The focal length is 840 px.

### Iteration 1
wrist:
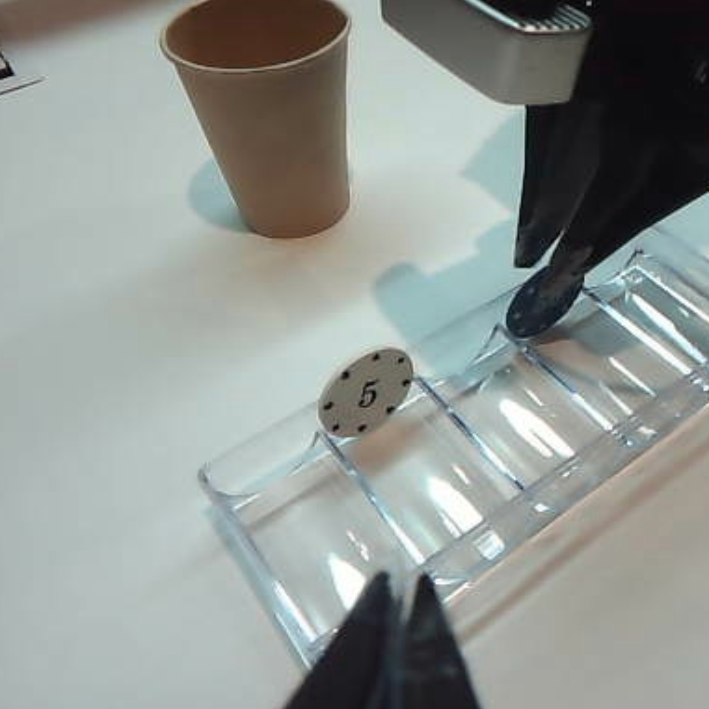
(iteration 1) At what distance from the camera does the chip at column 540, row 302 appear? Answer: The distance from the camera to the chip at column 540, row 302 comes out to 33 centimetres.

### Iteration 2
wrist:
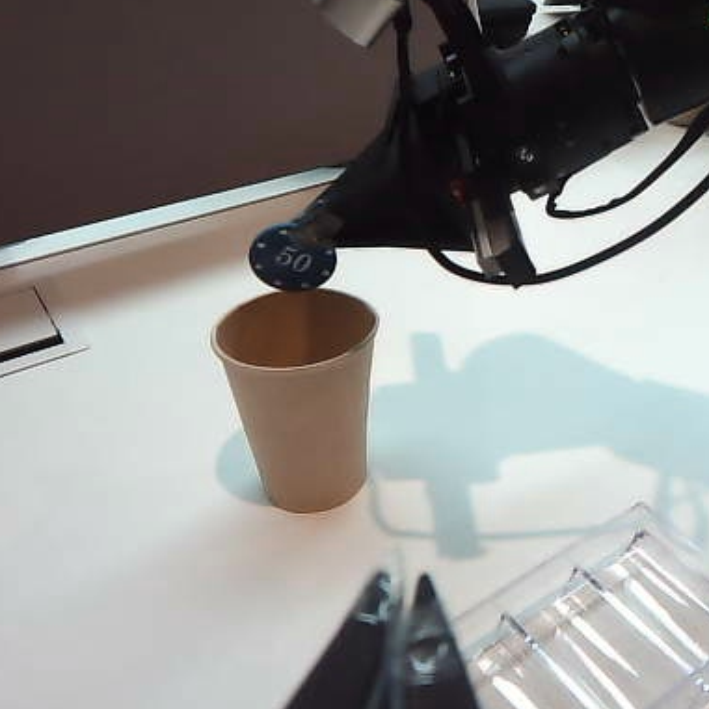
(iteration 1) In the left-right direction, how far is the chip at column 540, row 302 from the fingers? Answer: The lateral shift required before the jaws line up with the chip at column 540, row 302 is 3 centimetres to the right.
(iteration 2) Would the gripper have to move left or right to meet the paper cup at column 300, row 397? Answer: To reach the paper cup at column 300, row 397, the hand has to go left.
